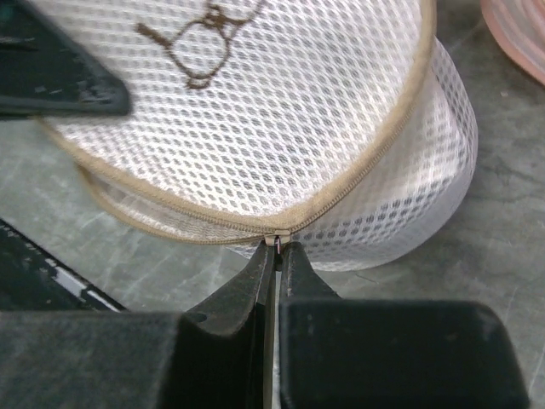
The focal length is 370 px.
**Question:** Estimate the camera's range to the surface at (384, 63). Measure in inches.
**Answer:** 5.2 inches.

**Question:** camera to the surface at (325, 120) distance pls
Measure in inches.
**Answer:** 5.4 inches.

**Question:** Which has the lower depth value, the surface at (496, 193) or the surface at (437, 107)?
**Answer:** The surface at (437, 107).

